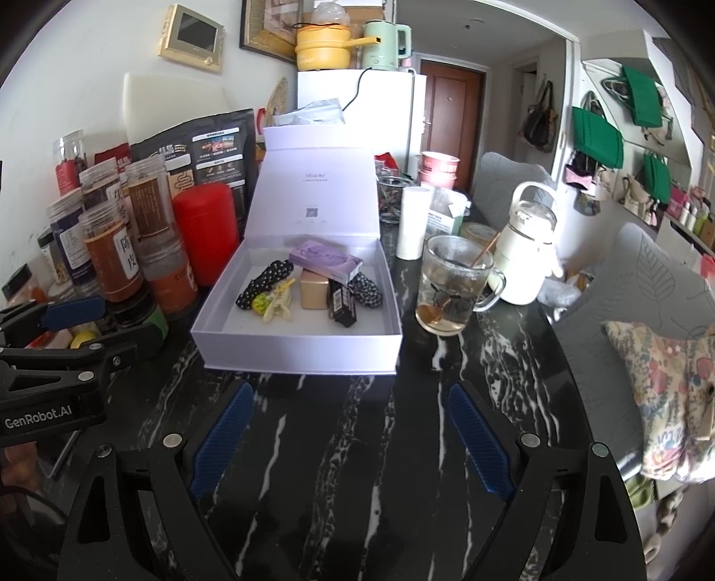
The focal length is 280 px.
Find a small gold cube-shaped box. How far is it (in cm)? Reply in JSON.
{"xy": [313, 285], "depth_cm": 34.5}
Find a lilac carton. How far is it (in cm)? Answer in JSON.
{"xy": [329, 261], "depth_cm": 35.4}
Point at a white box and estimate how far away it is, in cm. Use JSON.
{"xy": [316, 190], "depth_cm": 45.2}
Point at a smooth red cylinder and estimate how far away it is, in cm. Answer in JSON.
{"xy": [204, 210], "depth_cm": 33.3}
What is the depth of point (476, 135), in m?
2.985
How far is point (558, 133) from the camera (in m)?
1.197
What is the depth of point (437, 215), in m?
0.514
